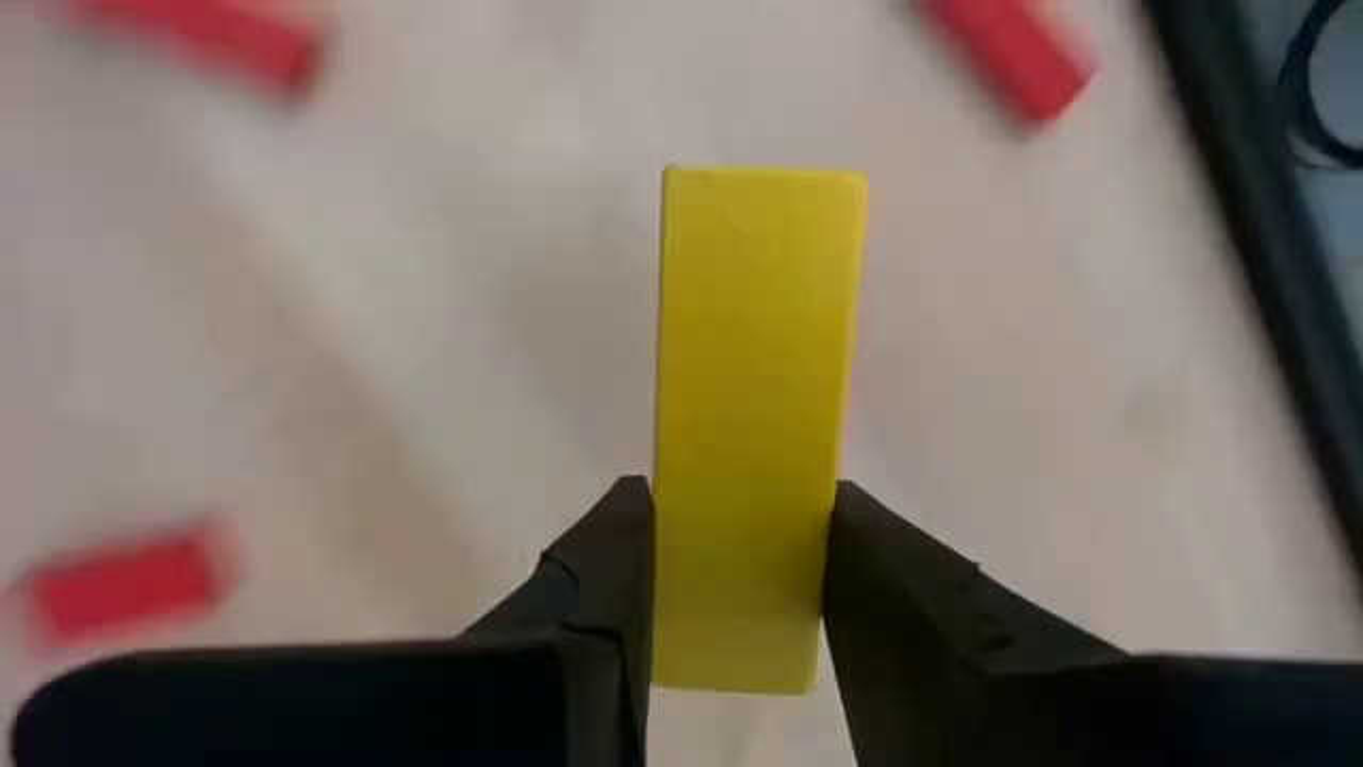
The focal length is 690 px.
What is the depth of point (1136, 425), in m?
0.279
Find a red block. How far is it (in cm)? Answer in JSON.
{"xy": [1033, 64], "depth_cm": 23.0}
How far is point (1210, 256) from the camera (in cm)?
26.5
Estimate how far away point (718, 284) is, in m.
0.085
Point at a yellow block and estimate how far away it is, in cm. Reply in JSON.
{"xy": [763, 226], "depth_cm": 8.3}
